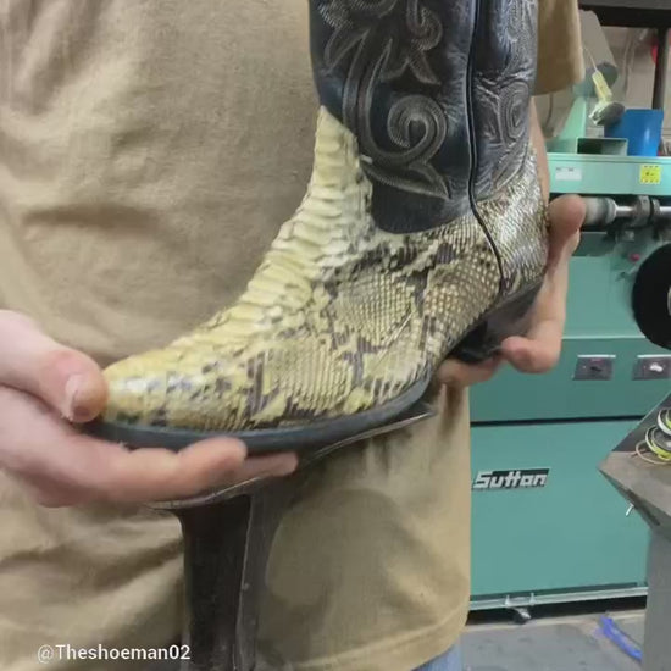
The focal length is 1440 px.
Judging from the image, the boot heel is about 0.08 m long.
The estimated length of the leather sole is 0.28 m.
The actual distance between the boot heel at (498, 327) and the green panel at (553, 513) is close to 1.83 m.
